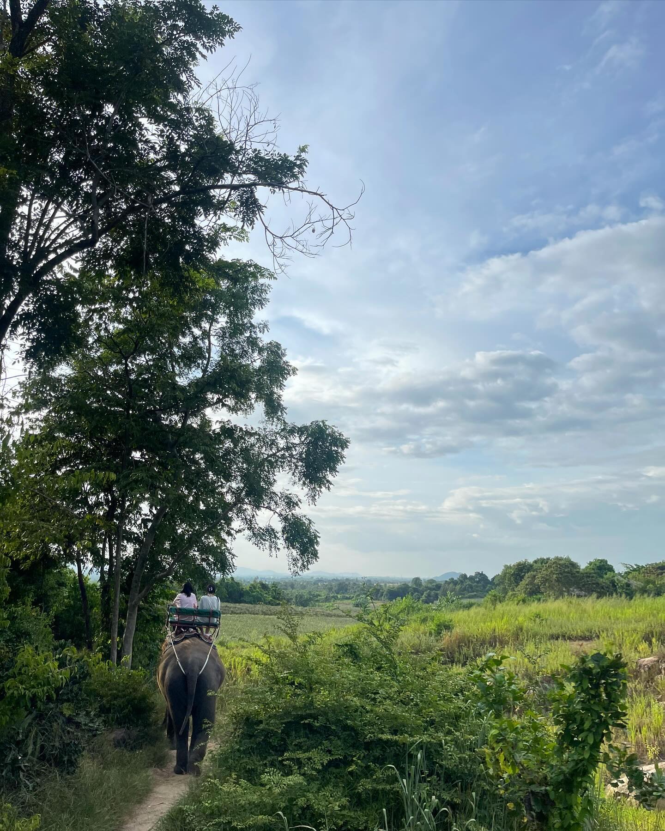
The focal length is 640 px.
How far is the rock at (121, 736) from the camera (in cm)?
892.2
